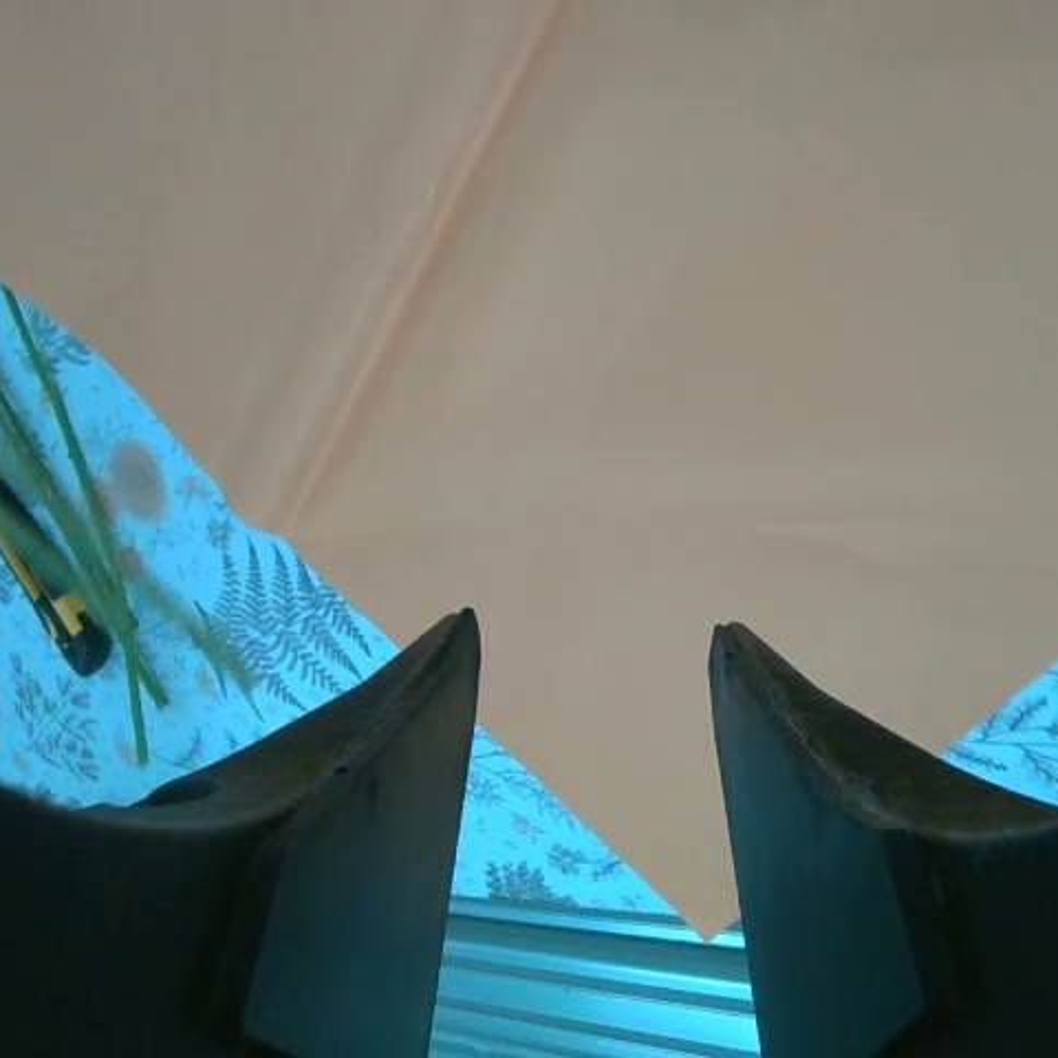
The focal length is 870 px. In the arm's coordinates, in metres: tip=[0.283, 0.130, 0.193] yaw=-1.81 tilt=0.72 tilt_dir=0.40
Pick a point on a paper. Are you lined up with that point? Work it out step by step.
Paper: at (858, 329)
Where the gripper would land if it went straight down: (837, 442)
Offset right in the image ≈ 0.004 m
Offset up in the image ≈ 0.039 m
Image right, in the arm's axes = (cos(yaw), sin(yaw)) = (cos(-1.81), sin(-1.81)) = (-0.237, -0.972)
Image up, in the arm's axes = (-sin(yaw), cos(yaw)) = (0.972, -0.237)
Move = offset right * image right + offset up * image up = 0.004 * (-0.237, -0.972) + 0.039 * (0.972, -0.237) = (0.037, -0.013) m
New position = tip + move = (0.283, 0.130) + (0.037, -0.013) = (0.320, 0.117) m
Distance to move = sqrt(0.037^2 + (-0.013)^2) = 0.039 m
Lined up (within 0.02 m)? 0.039 >= 0.02, so no
